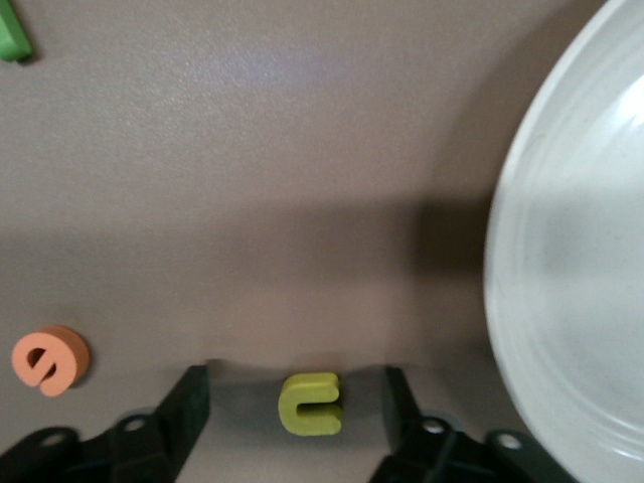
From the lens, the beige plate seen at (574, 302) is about 13.8 cm away.
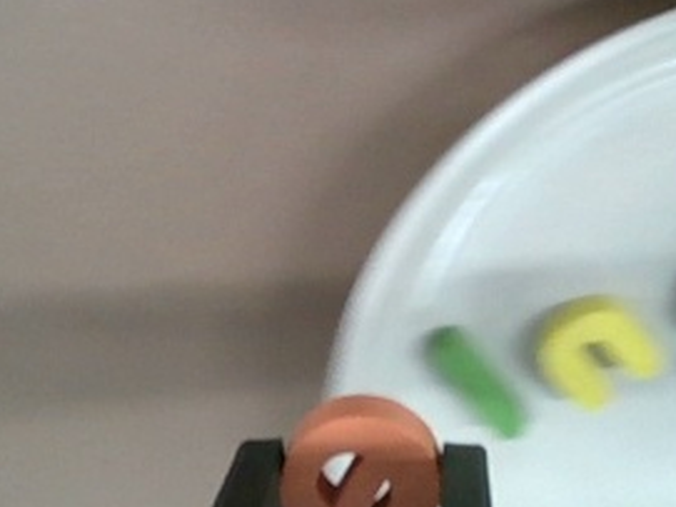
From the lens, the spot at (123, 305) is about 23.3 cm away.
